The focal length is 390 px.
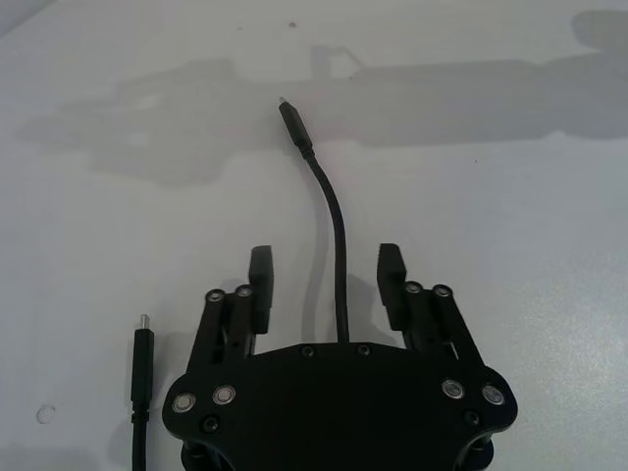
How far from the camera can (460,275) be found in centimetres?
19.2

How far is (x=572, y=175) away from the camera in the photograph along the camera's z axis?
0.21 metres

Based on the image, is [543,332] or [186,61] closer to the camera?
[543,332]

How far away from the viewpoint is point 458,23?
0.890ft

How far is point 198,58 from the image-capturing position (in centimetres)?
27.7

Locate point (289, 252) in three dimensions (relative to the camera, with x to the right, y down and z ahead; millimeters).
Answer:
(-12, 8, 208)

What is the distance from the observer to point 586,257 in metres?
0.19

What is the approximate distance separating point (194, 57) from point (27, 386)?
0.752ft

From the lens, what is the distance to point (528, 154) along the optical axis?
220mm

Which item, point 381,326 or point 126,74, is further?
point 126,74

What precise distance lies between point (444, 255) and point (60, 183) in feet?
0.76

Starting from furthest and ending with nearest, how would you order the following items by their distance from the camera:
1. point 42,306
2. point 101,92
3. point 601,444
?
1. point 101,92
2. point 42,306
3. point 601,444

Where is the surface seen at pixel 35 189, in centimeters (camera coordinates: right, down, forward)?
(-17.3, -2.9, 23.8)

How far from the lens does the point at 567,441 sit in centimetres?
15.7

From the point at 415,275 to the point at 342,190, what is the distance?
6.2cm

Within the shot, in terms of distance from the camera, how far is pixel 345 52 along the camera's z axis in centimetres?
26.8

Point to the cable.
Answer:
(339, 246)

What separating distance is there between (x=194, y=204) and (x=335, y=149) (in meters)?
0.09
